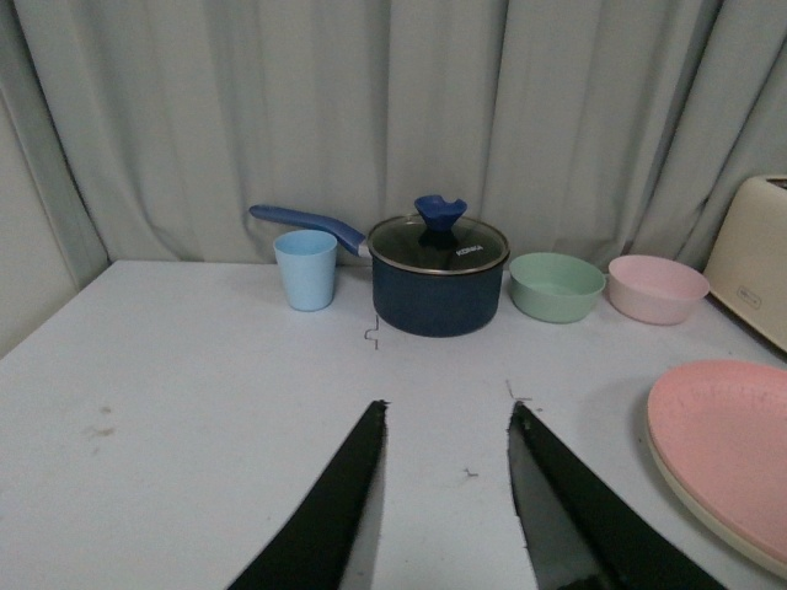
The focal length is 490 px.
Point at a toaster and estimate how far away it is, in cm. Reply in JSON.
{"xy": [747, 263], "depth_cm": 59.5}
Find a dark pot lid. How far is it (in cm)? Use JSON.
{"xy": [402, 242], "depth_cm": 57.5}
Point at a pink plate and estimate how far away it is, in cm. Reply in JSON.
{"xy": [717, 412], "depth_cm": 46.2}
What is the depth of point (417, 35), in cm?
53.0
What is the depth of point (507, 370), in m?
0.533
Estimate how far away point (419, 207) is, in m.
0.564
